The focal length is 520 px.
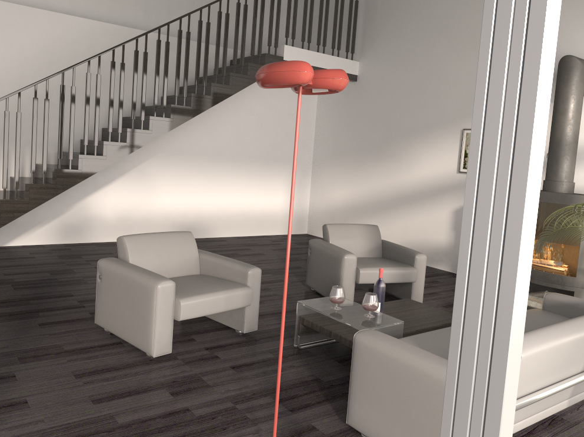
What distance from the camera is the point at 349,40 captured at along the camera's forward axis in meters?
8.21

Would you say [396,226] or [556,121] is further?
[396,226]

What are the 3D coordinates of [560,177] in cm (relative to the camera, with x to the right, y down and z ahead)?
(270, -42, 523)

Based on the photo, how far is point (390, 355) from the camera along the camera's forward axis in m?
2.52

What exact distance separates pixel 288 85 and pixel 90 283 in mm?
3806

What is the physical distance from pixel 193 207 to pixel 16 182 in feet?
9.28

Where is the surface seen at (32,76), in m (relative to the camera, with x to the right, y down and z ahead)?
(-3.26, -1.79, 6.49)

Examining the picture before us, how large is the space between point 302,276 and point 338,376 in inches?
107

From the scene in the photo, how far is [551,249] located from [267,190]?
4.71 meters

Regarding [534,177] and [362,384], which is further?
[362,384]

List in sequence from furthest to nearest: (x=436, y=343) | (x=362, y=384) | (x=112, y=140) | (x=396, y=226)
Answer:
(x=396, y=226) → (x=112, y=140) → (x=436, y=343) → (x=362, y=384)

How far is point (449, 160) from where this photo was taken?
704cm

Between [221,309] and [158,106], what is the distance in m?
4.05

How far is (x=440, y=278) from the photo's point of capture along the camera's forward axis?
665 cm

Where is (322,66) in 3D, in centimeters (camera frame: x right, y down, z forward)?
(47, -235, 794)

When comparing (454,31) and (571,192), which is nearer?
(571,192)

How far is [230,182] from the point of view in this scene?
8.42 meters

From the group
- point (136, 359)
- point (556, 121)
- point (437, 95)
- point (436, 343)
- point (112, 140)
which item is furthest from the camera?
point (437, 95)

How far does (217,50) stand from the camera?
6.87 m

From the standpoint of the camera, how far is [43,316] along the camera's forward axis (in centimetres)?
417

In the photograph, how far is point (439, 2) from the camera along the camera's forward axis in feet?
23.3

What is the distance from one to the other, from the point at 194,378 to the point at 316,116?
6.70m

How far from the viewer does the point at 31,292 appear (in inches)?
187
